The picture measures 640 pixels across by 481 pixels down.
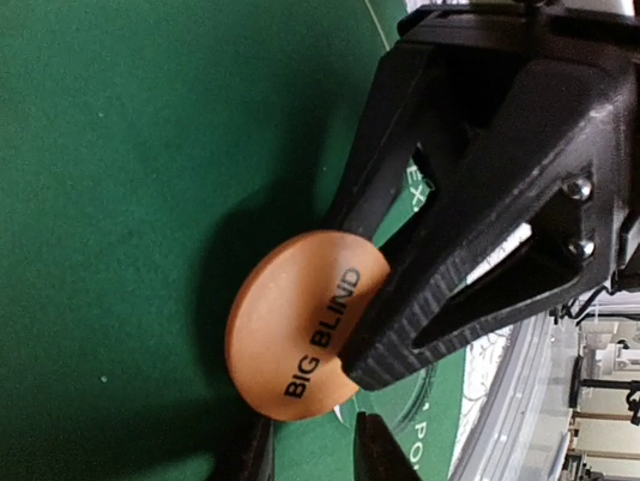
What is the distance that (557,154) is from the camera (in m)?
0.064

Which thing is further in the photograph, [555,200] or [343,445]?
[343,445]

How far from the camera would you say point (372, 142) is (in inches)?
3.75

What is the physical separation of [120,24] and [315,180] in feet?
0.221

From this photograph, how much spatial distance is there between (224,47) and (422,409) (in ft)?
0.509

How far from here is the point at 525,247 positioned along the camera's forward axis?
0.106 metres

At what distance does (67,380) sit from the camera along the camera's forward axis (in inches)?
2.45

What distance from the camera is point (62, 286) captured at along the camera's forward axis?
0.063 metres

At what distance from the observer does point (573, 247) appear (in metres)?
0.091

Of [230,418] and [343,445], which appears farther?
[343,445]

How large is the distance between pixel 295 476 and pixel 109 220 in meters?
0.086

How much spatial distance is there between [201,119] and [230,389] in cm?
6.3

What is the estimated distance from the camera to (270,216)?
10.3cm

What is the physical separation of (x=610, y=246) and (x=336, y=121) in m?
0.090

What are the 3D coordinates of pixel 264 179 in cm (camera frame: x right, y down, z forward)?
(-1.4, -1.5, 10.1)

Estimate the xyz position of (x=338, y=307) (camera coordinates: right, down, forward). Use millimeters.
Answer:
(4, 15, 91)

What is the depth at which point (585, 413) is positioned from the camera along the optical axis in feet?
12.172

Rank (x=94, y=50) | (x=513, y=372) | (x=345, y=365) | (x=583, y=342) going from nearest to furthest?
(x=94, y=50), (x=345, y=365), (x=513, y=372), (x=583, y=342)

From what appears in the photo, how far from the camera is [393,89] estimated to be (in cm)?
9.7

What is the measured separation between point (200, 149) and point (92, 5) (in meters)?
0.041

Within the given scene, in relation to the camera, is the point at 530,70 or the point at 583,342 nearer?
the point at 530,70

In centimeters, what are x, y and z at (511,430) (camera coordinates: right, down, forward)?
(16.2, 16.2, 29.6)

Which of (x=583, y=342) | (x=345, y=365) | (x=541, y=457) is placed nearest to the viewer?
(x=345, y=365)
